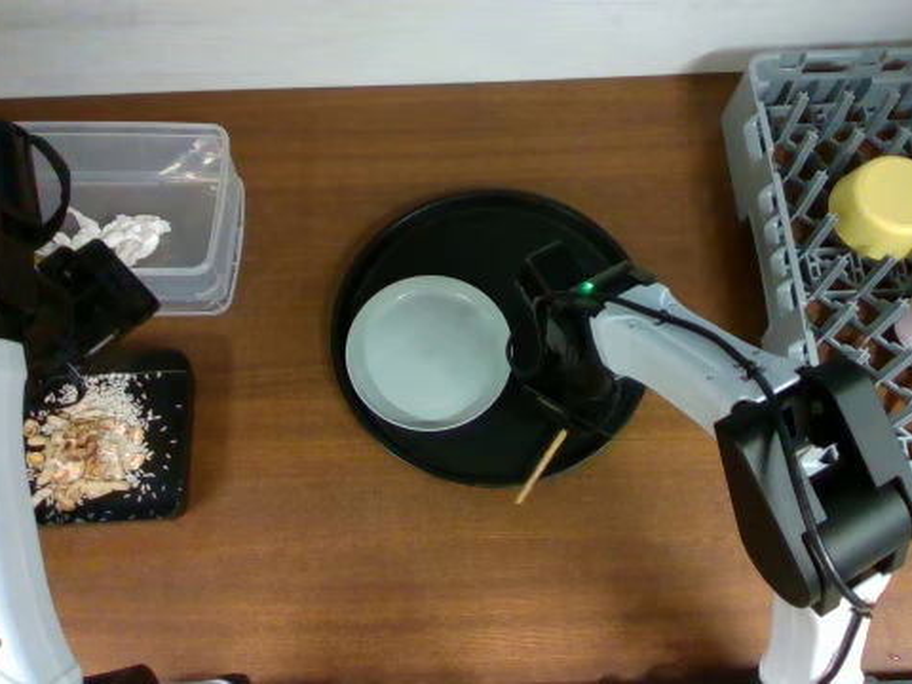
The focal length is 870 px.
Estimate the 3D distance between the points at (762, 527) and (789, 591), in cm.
4.5
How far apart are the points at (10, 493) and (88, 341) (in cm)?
18.5
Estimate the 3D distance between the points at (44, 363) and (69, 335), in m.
0.022
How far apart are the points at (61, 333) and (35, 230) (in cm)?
6.3
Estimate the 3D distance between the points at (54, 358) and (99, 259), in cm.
9.6
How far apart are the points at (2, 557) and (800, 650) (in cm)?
50.0
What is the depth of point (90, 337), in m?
0.567
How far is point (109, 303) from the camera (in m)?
0.574
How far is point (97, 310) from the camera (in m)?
0.571
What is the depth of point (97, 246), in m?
0.604
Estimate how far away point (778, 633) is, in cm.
62.6
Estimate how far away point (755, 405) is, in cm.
50.0
